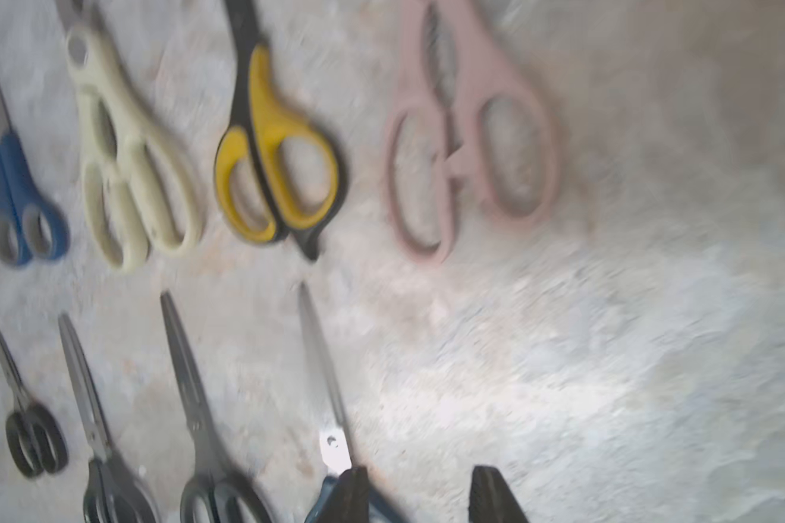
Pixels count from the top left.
Input: If the camera pans right, will the black-handled steel scissors at pixel (219,486) drift toward the middle of the frame?
Output: no
Input: Suppose the dark blue scissors at pixel (25,216) is pushed on its right side, camera view. Does it slide toward the black-handled steel scissors at pixel (219,486)?
Output: no
Input: Suppose the picture is spun 180°: on which side of the dark blue scissors at pixel (25,216) does the broad bright blade at pixel (323,380) land, left or right?
Output: left
Input: If a scanner read this picture from top to bottom, which of the broad bright blade at pixel (323,380) or the black-handled steel scissors at pixel (219,486) would get scanned first?
Output: the broad bright blade
